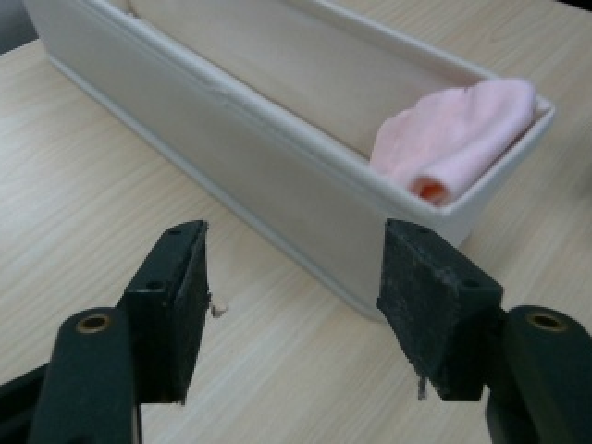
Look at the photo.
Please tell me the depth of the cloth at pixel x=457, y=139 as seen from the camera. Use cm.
Approx. 20.0 centimeters
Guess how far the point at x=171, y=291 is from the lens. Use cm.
Approx. 7.2 centimeters
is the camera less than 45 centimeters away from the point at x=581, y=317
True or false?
True
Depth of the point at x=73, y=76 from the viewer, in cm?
Approx. 35.2 centimeters
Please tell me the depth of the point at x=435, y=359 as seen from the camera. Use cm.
Approx. 7.9 centimeters
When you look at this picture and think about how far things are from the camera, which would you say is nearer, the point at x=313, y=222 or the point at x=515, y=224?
The point at x=313, y=222
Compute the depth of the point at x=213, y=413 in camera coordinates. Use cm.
Approx. 20.2 centimeters
